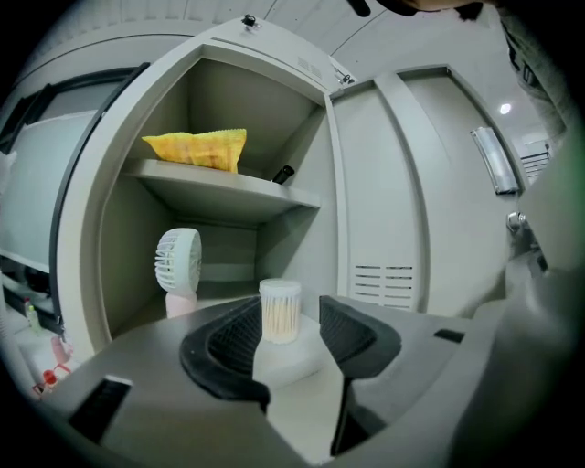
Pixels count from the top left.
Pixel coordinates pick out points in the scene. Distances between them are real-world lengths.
> How far is the point at (254, 131) located from the point at (256, 289)? Answer in a sentence.
It comes to 463 millimetres.
> What's the camera's distance to the point at (254, 131)? Answer in a sentence.
It's about 332 millimetres away.
> For this image, is the camera closer to the point at (356, 277) or not, when compared with the point at (256, 289)? Answer yes or no.
yes
